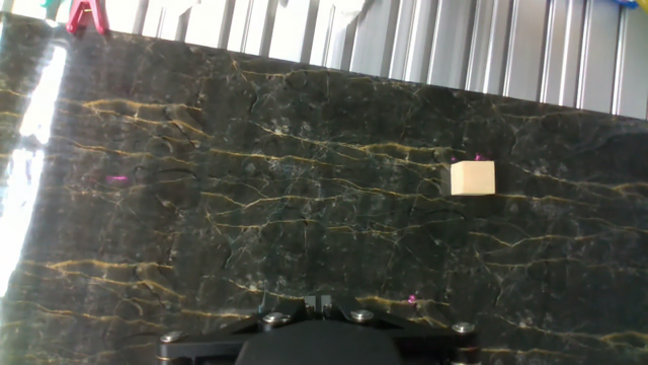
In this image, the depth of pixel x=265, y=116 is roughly 43.6 cm.
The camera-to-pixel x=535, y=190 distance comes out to 45.4 cm.
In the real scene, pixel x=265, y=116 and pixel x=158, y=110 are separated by 9.9 cm, point to point.
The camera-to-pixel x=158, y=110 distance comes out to 42.7 cm.
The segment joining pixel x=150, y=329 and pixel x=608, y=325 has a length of 43.3 cm.
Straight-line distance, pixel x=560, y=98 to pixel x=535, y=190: 9.9 cm.
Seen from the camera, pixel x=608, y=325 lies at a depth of 44.8 cm.
